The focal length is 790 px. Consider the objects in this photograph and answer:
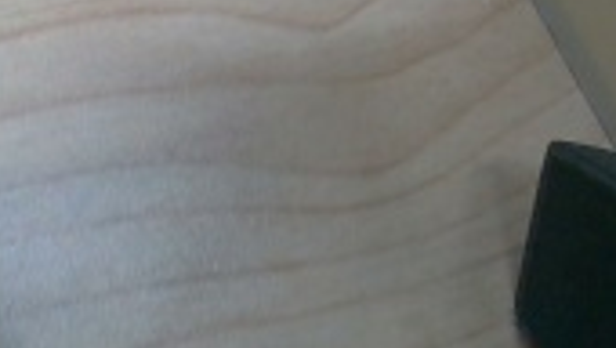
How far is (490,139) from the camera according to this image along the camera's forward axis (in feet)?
0.397

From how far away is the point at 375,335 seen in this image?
0.343 ft

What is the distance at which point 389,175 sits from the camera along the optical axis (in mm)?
115

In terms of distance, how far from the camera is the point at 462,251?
112mm

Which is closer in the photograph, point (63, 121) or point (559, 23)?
point (63, 121)

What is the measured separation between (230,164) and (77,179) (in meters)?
0.021

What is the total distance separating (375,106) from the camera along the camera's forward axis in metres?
0.119

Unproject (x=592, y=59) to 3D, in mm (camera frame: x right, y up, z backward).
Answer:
(41, 17, -127)

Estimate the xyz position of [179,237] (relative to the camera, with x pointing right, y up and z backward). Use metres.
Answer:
(-0.017, -0.009, -0.105)

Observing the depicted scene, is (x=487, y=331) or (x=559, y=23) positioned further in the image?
(x=559, y=23)

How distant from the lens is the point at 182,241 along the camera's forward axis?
4.12 inches

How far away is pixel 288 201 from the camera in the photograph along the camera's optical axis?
11.0 cm

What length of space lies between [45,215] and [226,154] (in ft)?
0.088

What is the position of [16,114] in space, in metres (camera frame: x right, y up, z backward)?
(-0.042, 0.009, -0.108)

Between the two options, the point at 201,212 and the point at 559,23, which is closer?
the point at 201,212

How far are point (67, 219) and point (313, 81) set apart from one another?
0.042 meters

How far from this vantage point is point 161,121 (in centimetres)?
11.2

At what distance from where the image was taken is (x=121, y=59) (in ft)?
0.377

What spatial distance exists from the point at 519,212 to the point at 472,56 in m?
0.025

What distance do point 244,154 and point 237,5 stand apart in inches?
1.03

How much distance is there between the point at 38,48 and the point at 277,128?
38mm
